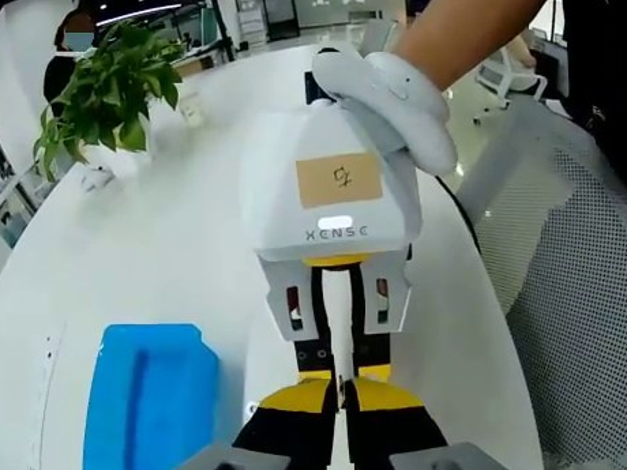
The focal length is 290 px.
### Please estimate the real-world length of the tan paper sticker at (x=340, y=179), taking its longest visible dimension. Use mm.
25 millimeters.

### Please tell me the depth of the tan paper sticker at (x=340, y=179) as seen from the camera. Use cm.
8 centimeters.

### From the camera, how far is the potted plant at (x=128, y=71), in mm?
349 millimeters.

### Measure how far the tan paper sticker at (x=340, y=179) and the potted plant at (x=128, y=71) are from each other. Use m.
0.56 meters.

